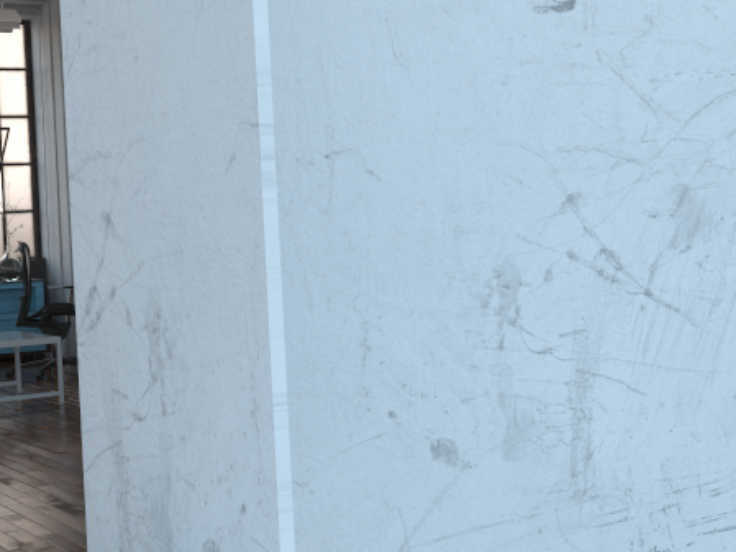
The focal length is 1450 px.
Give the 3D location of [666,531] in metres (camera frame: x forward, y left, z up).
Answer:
(1.51, -0.31, -0.26)

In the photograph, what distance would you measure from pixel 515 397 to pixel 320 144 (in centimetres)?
32

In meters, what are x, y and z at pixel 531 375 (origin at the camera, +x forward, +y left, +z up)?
(1.42, -0.16, -0.10)

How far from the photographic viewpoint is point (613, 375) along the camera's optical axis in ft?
4.83

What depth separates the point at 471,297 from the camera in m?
1.38

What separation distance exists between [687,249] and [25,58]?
1300cm

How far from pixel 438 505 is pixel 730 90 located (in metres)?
0.56

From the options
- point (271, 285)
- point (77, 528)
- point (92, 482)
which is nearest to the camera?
point (271, 285)

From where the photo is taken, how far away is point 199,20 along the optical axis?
950 mm

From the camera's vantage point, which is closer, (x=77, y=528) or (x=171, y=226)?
(x=171, y=226)

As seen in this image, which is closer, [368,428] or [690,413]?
[368,428]

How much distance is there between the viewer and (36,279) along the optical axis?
13.3 metres

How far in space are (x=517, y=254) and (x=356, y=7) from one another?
0.29 metres

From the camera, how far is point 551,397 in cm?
143

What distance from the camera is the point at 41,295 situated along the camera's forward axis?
13.2 meters

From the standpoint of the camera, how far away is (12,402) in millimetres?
9928

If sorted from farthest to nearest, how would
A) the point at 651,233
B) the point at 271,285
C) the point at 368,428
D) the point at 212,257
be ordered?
the point at 651,233 > the point at 368,428 > the point at 212,257 > the point at 271,285

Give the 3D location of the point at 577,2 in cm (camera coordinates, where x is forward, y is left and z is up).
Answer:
(145, -21, 27)

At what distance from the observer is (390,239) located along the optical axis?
4.39 ft

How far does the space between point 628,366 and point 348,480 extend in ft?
1.12

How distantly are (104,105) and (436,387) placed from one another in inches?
17.2

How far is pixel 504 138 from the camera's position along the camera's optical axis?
4.60 ft
